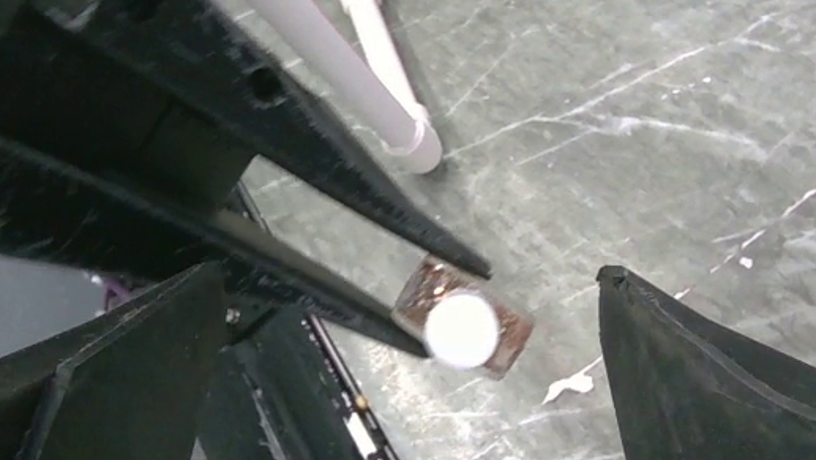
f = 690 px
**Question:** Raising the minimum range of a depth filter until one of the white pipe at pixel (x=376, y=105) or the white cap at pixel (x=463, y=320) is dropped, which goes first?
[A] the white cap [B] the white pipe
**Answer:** A

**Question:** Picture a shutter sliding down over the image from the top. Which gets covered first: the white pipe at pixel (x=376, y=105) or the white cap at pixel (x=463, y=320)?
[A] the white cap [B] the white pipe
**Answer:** B

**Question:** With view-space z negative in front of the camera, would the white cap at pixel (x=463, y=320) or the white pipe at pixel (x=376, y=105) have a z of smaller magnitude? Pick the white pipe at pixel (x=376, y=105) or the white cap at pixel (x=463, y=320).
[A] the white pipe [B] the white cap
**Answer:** B

